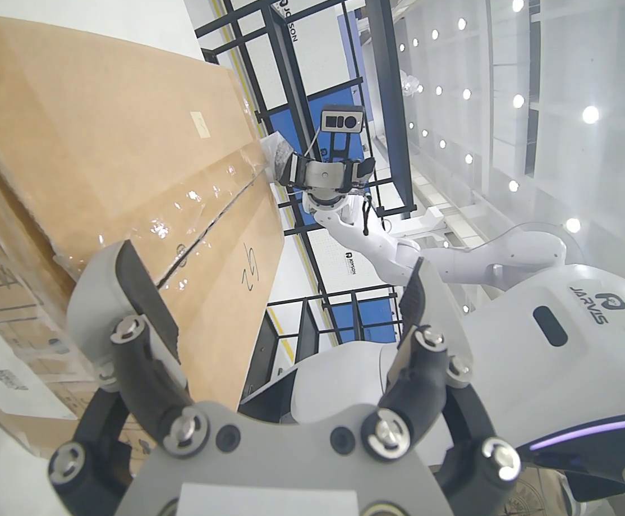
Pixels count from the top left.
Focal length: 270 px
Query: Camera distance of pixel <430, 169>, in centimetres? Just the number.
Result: 563.7
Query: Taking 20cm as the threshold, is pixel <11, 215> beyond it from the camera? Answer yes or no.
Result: No.
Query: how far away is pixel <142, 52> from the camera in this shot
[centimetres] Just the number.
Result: 14.7
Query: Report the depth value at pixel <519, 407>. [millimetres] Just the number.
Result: 370
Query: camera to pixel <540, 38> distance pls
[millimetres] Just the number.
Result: 3818
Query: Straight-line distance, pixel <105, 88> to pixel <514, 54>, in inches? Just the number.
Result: 232.8
